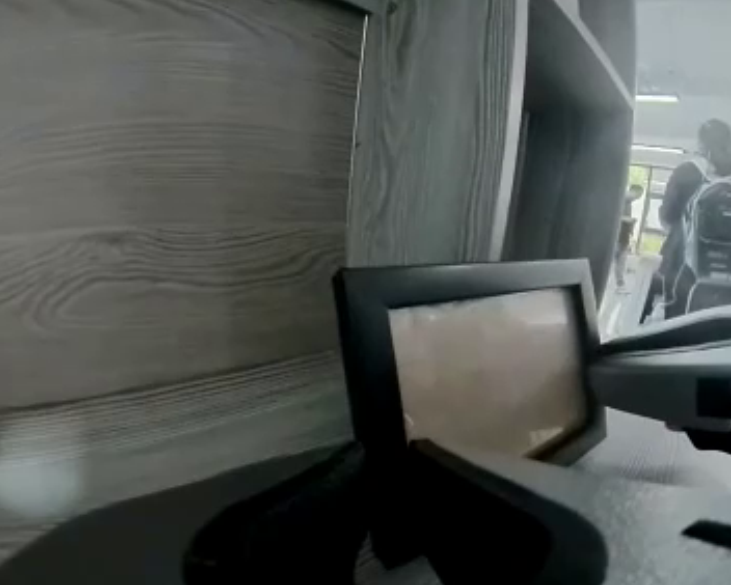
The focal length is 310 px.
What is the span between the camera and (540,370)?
12.9cm

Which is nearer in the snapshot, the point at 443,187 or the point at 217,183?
the point at 443,187

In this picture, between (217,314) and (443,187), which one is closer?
(443,187)

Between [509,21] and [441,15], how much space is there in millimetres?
50

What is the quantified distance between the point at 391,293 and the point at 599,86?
0.300 m

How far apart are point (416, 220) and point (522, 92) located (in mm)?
91

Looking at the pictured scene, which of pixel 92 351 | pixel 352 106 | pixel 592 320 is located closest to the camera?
pixel 592 320

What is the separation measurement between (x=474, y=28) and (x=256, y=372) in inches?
10.31

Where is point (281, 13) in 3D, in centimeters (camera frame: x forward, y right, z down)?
(16.5, -5.8, -18.7)

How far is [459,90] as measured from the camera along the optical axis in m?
0.143

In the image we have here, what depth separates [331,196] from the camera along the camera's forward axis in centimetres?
22.9

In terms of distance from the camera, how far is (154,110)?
14.9 centimetres

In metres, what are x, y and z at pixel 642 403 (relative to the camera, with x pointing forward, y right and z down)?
(0.110, 0.126, 0.052)

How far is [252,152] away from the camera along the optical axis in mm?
190

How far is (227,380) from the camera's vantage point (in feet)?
0.699

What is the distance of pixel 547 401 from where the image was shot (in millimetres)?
128

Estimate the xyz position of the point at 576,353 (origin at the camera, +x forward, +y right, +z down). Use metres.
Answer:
(0.137, 0.106, 0.031)

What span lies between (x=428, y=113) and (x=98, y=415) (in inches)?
10.65

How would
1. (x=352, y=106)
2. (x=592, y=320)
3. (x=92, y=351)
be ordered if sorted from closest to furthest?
1. (x=592, y=320)
2. (x=92, y=351)
3. (x=352, y=106)

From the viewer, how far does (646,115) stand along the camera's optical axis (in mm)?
2919

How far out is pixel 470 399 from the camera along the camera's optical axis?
117 mm

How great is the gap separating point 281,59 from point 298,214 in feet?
0.358

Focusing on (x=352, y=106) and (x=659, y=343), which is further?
(x=352, y=106)
